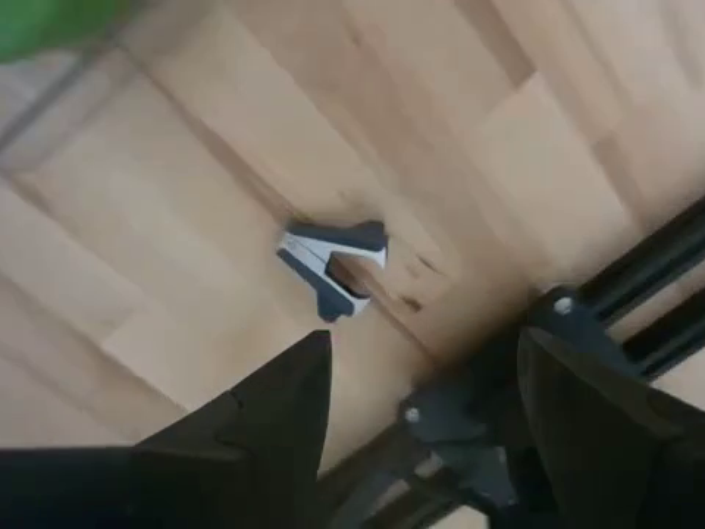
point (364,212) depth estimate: 255 millimetres
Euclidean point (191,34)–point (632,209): 244 millimetres
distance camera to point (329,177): 247 millimetres
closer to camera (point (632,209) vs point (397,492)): point (632,209)
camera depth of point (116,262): 264 millimetres
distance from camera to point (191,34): 221 millimetres
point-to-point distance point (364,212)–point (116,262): 136 millimetres
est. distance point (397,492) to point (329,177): 204 millimetres
